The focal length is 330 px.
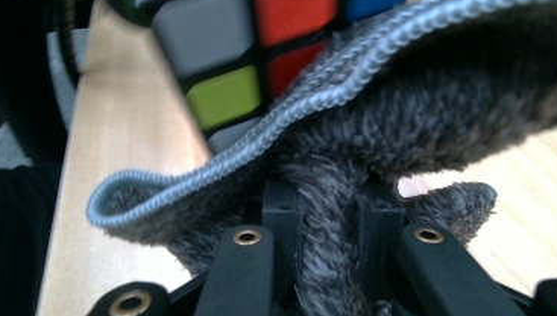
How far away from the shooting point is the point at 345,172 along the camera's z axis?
8.5 cm

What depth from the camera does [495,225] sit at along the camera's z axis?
191 mm

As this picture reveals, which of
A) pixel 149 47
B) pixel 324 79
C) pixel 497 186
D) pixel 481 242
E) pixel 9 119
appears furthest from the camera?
pixel 9 119

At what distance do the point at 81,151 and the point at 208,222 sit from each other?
17.2 centimetres

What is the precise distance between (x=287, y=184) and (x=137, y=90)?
0.224m

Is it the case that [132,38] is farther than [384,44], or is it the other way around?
[132,38]

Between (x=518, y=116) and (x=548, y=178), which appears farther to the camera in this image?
(x=548, y=178)

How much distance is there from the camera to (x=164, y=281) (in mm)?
169

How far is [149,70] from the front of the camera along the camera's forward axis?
28.7cm

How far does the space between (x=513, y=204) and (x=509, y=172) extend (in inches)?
1.06

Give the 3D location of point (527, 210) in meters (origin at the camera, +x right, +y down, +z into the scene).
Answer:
(0.154, 0.032, 0.197)

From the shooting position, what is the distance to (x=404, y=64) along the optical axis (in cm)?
8.0

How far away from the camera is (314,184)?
8.5 centimetres

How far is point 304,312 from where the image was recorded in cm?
7.5

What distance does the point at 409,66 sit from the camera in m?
0.080

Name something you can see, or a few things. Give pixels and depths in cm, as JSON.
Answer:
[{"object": "grey cloth", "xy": [425, 122], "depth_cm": 8.1}]

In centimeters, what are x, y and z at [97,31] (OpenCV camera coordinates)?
(-17.7, -12.4, 32.8)
